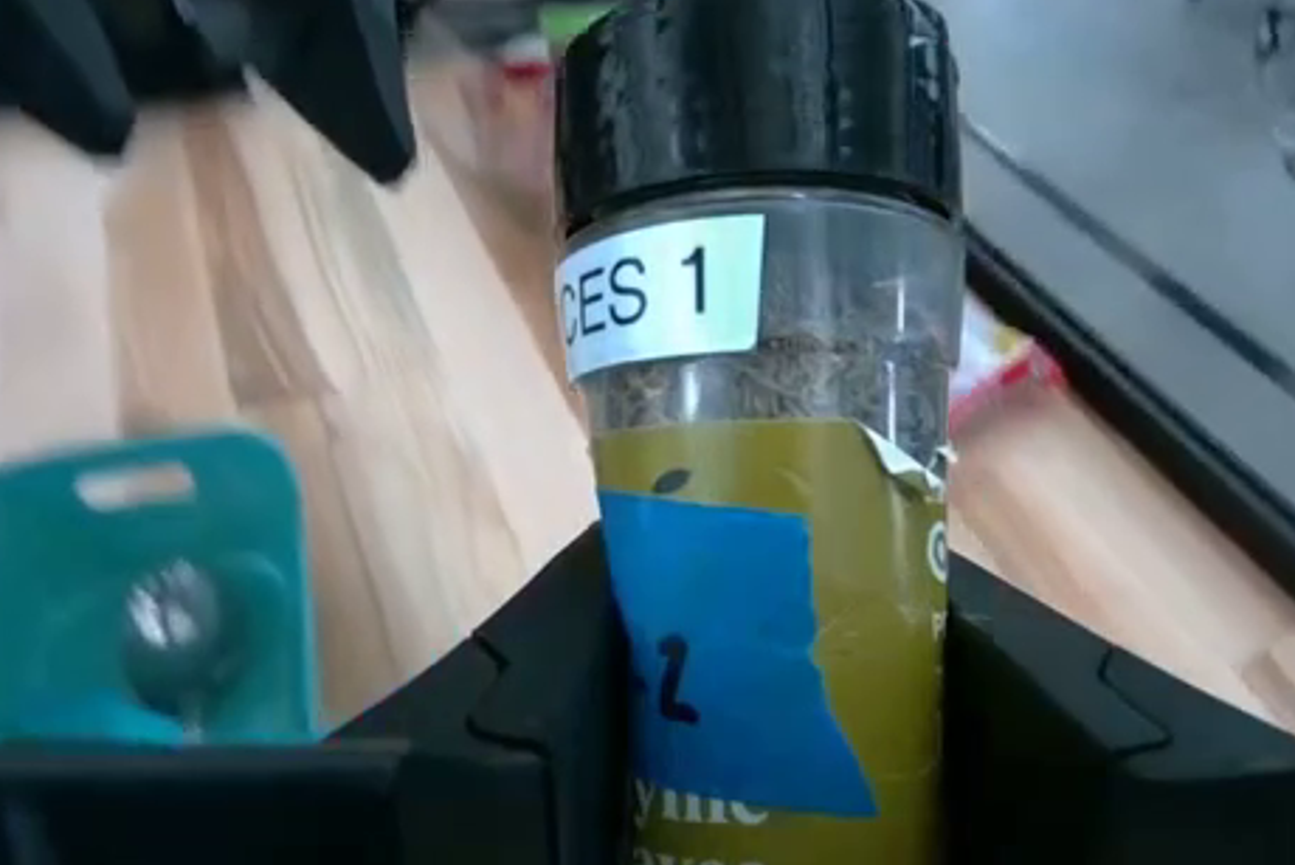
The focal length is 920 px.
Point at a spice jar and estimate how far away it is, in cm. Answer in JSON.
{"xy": [758, 381], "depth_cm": 7.8}
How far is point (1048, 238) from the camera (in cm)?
218.0
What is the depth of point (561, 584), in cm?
8.5
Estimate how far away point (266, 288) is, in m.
0.438
